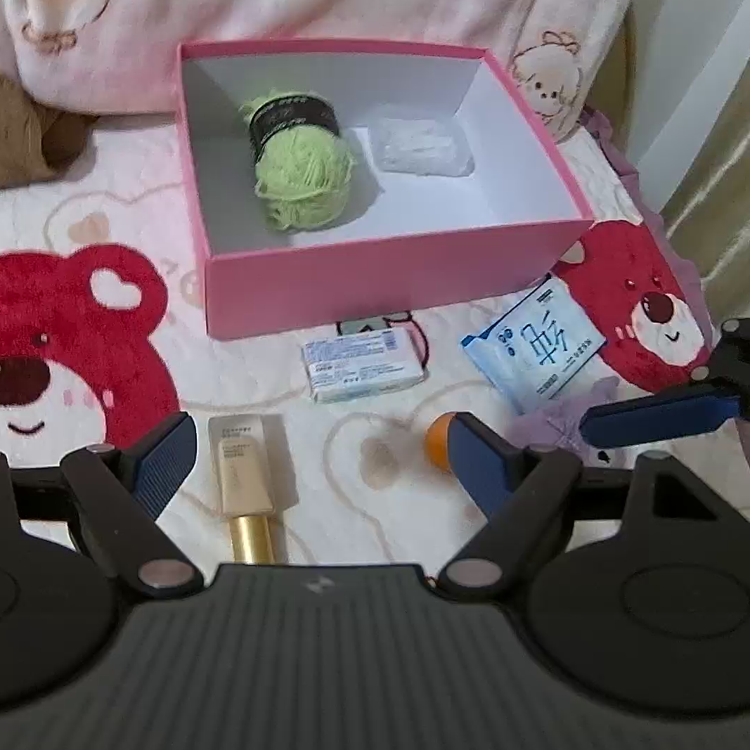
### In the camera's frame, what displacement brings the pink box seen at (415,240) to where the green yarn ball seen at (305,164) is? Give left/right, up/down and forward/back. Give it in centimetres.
6.9 cm to the left; 6.5 cm up; 6.2 cm forward

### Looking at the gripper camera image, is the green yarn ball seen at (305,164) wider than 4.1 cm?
yes

